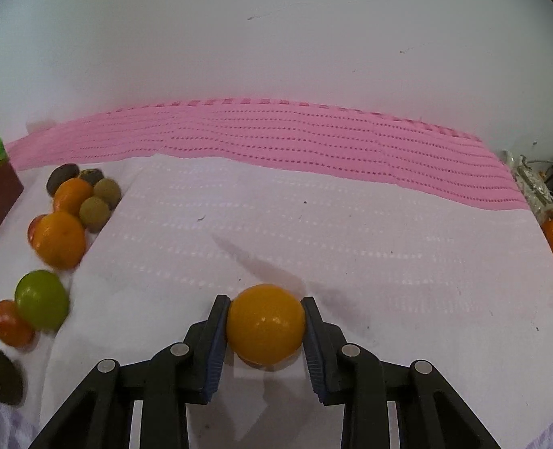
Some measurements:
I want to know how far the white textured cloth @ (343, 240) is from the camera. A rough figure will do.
16 centimetres from the camera.
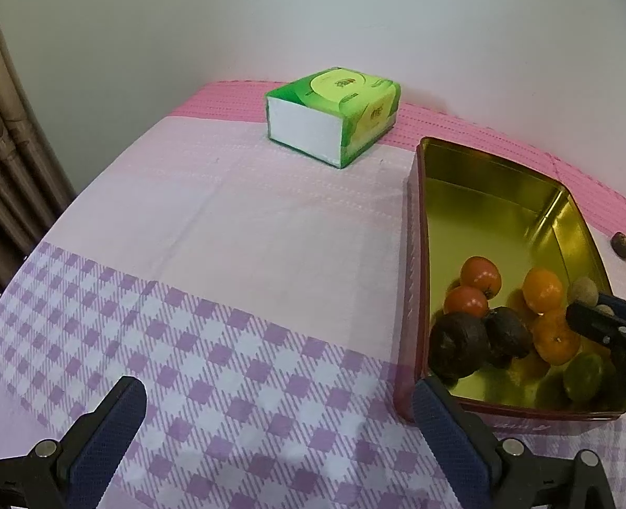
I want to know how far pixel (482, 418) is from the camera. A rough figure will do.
14 centimetres from the camera.
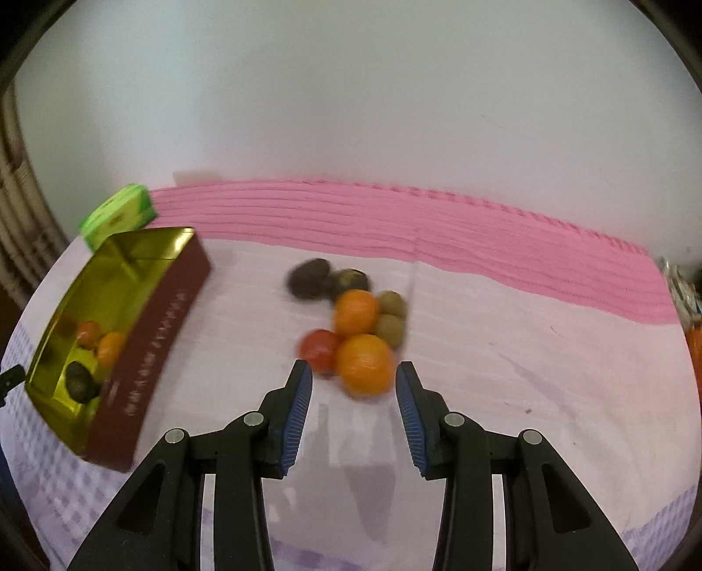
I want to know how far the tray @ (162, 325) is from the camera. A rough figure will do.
18 centimetres from the camera.
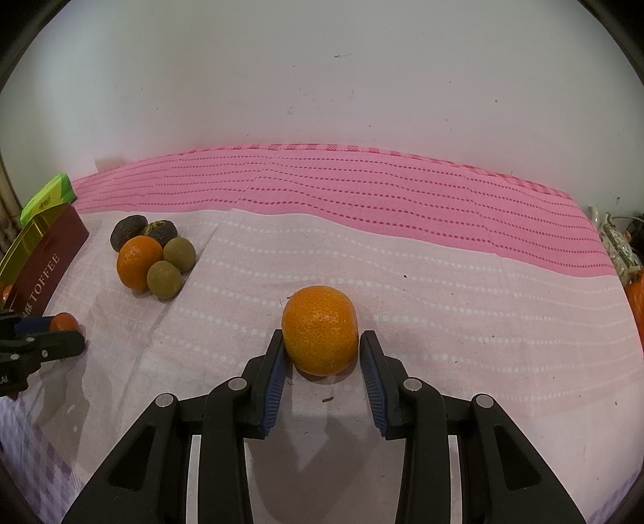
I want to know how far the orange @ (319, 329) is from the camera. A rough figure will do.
10 centimetres from the camera.
